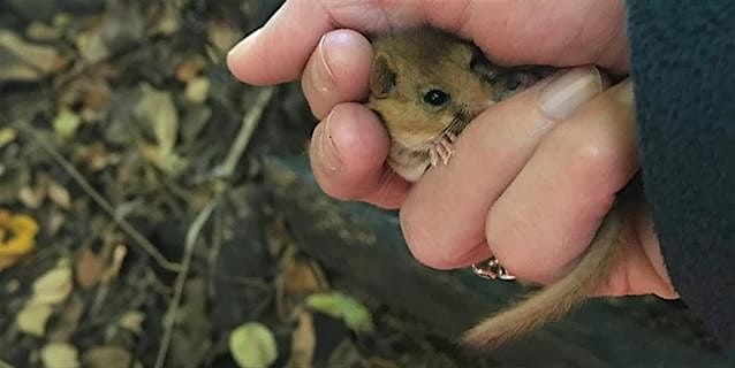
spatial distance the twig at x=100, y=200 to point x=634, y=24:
42.1 centimeters.
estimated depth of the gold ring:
52.0 centimeters.
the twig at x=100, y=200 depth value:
78.7 centimeters.
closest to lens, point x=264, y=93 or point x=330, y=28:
Point x=330, y=28.
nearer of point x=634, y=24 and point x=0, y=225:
Point x=634, y=24.
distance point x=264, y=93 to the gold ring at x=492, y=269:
26.1 centimeters.
